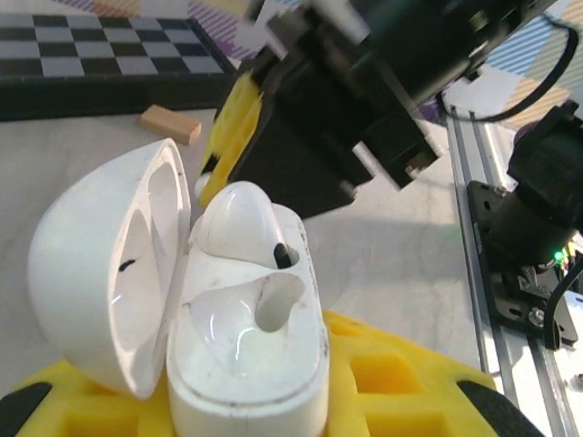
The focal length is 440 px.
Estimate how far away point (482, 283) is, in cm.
40.0
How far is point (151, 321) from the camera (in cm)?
6.1
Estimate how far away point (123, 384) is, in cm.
5.4
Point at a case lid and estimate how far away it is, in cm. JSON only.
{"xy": [106, 262], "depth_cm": 5.1}
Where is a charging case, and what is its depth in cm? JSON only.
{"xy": [138, 296], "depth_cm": 6.2}
